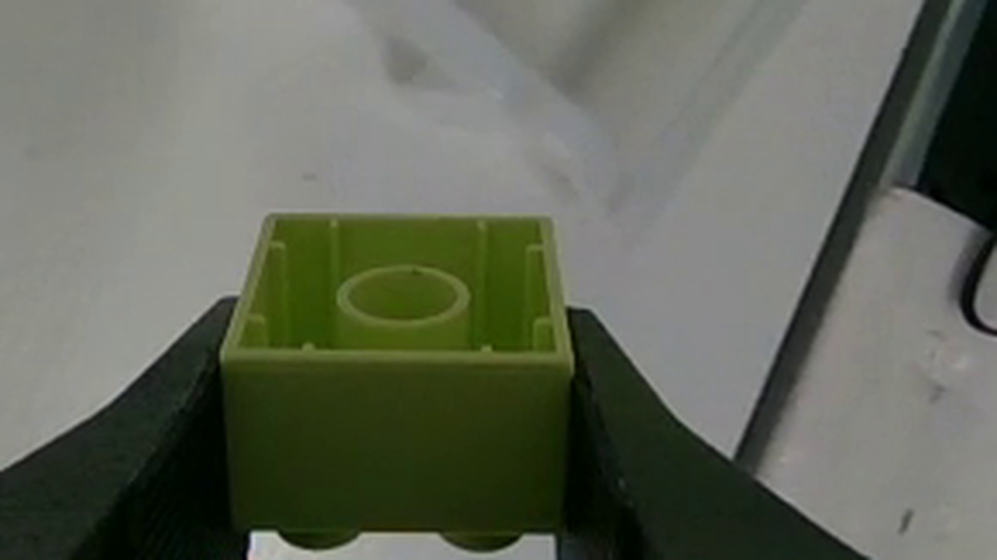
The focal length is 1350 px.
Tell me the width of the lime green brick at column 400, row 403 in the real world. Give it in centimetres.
3.2 centimetres
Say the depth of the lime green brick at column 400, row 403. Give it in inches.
4.8 inches
